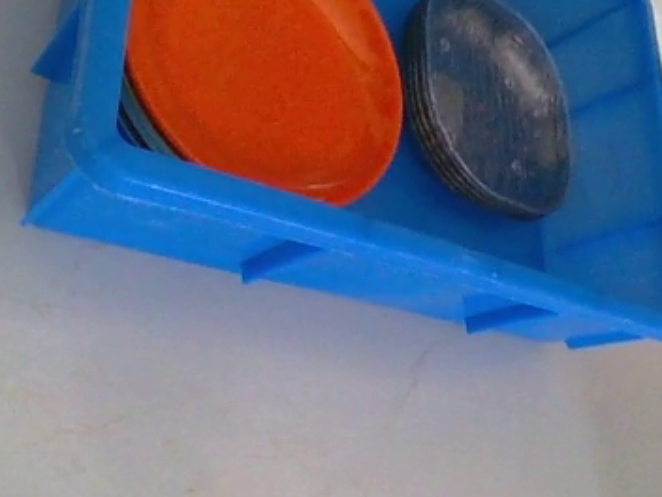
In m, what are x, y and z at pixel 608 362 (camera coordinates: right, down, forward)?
(0.196, 0.080, 0.520)

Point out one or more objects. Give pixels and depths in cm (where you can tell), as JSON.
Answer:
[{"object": "pale bench", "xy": [200, 452], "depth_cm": 30.8}, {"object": "blue plastic bin", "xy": [294, 245]}]

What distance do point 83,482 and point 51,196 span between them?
4.27 inches

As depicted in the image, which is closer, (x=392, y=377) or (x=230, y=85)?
(x=230, y=85)

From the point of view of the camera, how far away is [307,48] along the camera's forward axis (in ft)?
1.183

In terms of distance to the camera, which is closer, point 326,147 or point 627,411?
point 326,147

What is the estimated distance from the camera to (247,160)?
0.324m

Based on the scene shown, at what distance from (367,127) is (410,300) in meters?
0.089

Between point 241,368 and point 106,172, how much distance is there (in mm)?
144

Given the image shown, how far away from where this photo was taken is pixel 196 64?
32.2cm

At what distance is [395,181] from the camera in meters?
0.420

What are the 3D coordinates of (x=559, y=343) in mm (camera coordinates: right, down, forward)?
(151, 63, 488)

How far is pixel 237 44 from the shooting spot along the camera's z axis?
33.8 centimetres

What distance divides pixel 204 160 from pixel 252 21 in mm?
85

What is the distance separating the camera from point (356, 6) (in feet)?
1.228

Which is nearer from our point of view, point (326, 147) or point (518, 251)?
point (326, 147)

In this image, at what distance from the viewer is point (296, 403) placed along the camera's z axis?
344 mm

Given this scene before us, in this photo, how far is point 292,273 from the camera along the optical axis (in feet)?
1.104
